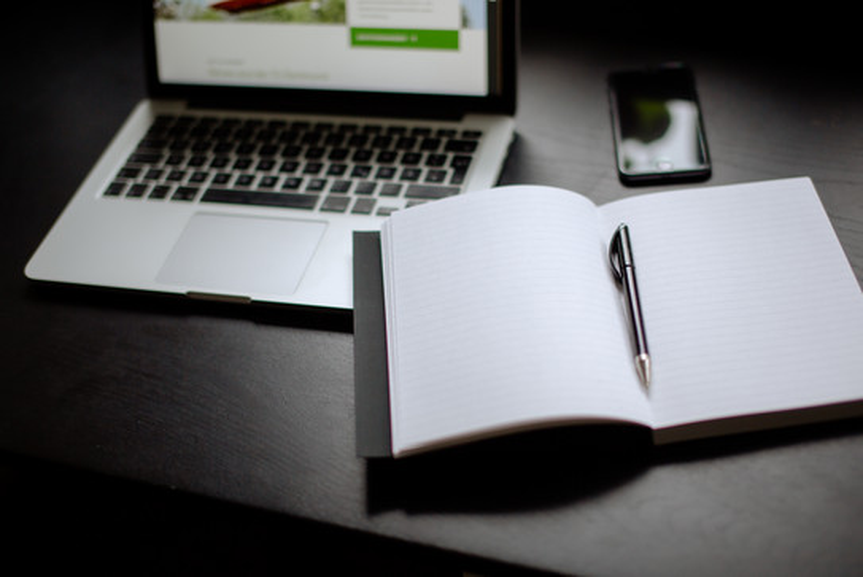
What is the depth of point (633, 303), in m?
0.496
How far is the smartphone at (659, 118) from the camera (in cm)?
66.5
